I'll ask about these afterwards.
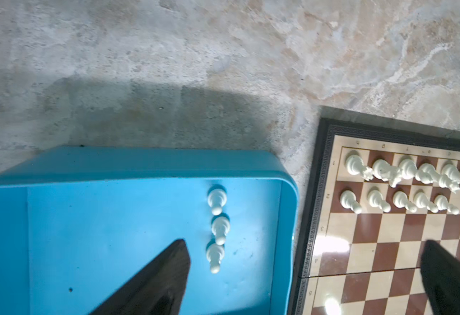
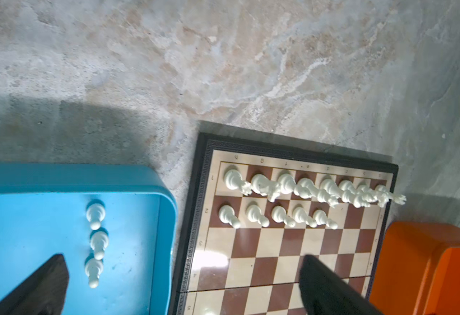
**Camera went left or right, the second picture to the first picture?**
Left

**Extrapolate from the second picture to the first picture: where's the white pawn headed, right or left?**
Right

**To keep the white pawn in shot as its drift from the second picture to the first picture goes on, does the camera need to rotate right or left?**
Right

